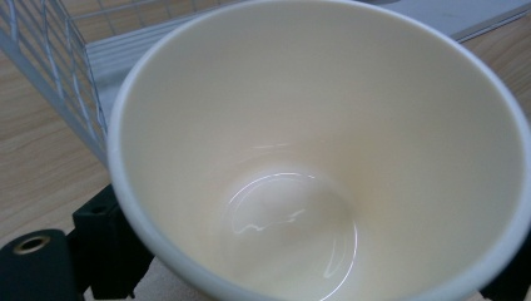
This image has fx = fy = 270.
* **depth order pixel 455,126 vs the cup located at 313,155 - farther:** the cup located at 313,155
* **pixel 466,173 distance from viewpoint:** 7.7 cm
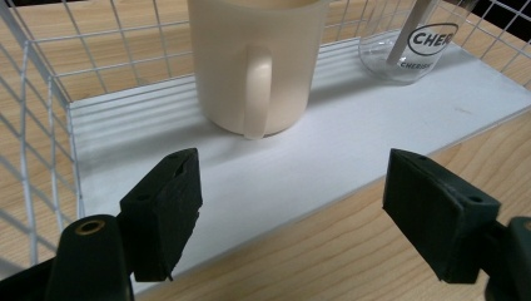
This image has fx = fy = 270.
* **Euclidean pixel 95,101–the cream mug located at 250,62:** 15.0 cm
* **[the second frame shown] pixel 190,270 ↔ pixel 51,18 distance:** 32.5 cm
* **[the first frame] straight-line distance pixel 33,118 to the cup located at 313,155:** 20.6 cm
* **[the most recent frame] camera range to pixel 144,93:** 21.8 cm
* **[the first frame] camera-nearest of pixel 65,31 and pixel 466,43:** pixel 65,31
